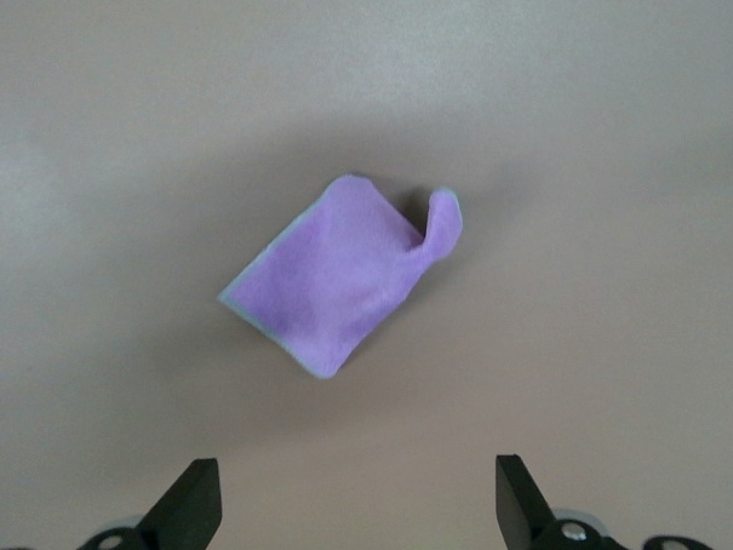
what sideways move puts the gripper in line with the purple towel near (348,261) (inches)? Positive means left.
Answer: +0.8
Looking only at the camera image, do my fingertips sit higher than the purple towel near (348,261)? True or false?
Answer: False.
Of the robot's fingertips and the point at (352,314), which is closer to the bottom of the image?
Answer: The robot's fingertips.
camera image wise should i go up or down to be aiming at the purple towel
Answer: up
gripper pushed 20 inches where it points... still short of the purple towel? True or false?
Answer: False.
